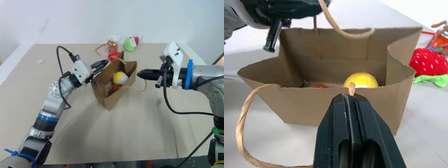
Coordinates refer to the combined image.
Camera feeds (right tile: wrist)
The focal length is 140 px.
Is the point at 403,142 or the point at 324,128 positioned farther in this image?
the point at 403,142

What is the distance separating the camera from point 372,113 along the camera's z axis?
67mm

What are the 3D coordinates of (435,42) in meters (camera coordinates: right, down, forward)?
(0.246, -0.101, 0.330)

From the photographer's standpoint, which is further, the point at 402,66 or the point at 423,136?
the point at 423,136

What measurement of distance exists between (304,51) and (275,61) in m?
0.058

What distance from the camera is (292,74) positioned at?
261 millimetres

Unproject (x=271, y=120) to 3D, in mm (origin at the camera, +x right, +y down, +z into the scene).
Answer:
(-112, 65, 247)

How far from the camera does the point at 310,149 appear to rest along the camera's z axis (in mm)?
220

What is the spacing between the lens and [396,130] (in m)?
0.196

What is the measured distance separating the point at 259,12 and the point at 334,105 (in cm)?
15.5

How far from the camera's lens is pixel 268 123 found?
24.3 centimetres

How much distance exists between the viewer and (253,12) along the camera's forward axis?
15.7 centimetres

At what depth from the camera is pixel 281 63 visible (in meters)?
0.228

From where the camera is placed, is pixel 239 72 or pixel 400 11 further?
pixel 400 11

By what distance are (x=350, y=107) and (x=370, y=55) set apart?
0.176m

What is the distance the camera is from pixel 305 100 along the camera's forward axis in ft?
0.512

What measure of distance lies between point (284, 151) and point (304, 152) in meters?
0.032
